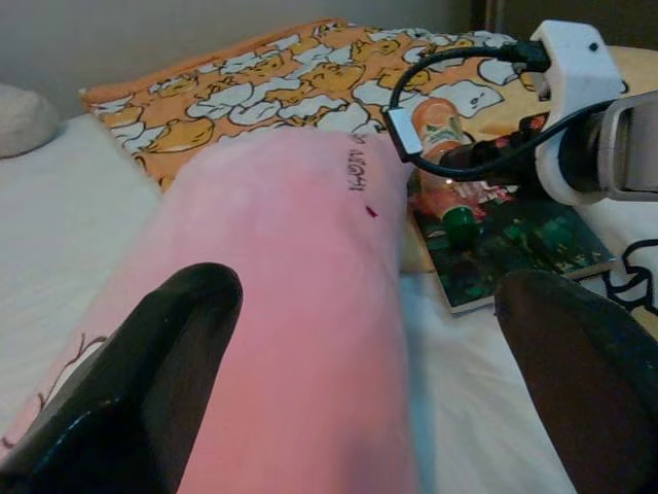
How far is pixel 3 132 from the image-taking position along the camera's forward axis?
2.749 feet

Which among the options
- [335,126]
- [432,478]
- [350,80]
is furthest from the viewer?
[350,80]

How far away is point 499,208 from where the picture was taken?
1.352ft

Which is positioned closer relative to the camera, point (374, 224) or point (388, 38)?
point (374, 224)

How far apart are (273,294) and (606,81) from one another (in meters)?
0.24

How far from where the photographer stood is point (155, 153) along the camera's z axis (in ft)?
2.42

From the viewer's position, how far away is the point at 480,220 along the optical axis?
1.340 feet

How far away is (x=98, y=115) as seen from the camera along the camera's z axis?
94.9 cm

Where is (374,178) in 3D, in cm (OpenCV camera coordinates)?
(3.1, -5.2, 31.5)

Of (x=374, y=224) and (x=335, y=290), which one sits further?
(x=374, y=224)

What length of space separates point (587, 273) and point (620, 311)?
12.54 inches

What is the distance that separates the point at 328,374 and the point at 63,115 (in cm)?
115.3

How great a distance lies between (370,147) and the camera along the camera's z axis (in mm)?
345

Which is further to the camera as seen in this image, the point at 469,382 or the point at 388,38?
the point at 388,38

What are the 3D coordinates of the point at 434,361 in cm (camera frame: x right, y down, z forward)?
(8.0, 9.1, 33.4)

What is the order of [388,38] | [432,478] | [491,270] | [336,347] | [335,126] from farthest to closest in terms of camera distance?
[388,38], [335,126], [491,270], [432,478], [336,347]

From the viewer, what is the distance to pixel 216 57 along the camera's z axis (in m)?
1.13

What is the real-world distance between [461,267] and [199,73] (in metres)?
0.94

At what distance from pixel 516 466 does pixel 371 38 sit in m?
1.02

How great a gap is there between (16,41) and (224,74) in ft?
1.48

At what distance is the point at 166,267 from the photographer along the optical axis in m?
0.25

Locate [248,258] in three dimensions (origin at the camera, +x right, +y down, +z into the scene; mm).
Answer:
(-50, 6, 245)

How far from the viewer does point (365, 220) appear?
277 mm
